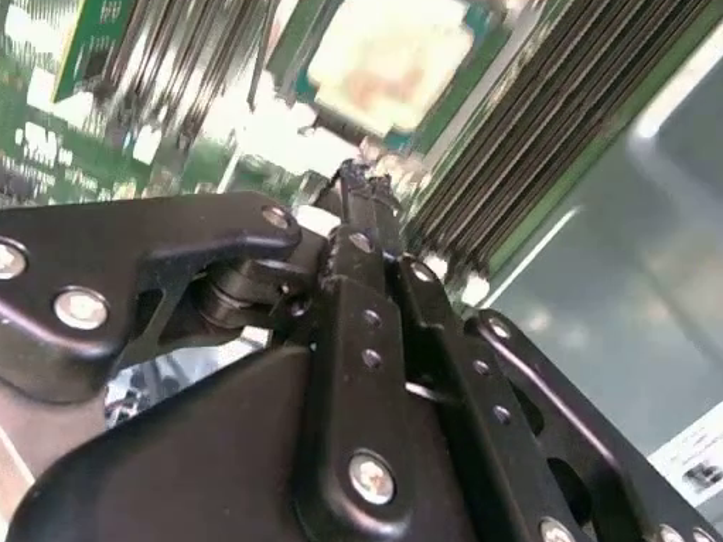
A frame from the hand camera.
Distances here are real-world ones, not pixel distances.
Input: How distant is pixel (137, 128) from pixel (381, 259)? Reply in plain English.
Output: ~10.4cm
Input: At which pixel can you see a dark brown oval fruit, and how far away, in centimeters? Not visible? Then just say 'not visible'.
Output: not visible
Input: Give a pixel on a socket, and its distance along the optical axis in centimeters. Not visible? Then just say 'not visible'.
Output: (467, 58), 18.3cm
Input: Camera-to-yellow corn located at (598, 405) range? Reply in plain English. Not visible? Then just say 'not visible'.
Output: not visible
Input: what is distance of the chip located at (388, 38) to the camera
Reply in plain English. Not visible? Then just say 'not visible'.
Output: The camera is 17.4cm from the chip located at (388, 38).
